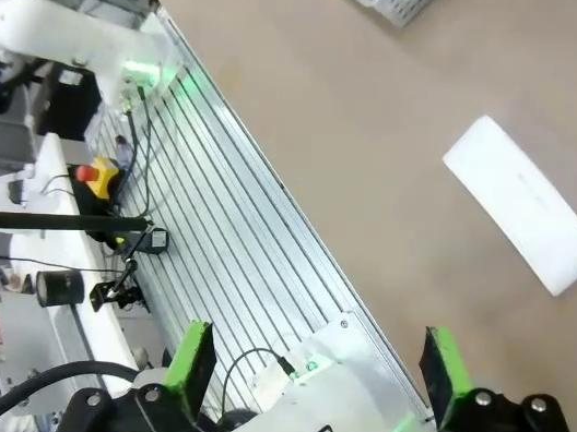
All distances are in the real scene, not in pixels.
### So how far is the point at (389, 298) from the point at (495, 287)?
roughly 10.9 centimeters

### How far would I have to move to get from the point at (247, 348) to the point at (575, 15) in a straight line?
roughly 73.2 centimeters

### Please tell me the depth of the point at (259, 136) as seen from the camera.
roughly 49.8 centimeters

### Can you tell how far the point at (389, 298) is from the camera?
roughly 38.5 centimeters

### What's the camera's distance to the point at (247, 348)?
roughly 74.2 centimeters

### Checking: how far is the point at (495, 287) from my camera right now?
roughly 31.4 centimeters

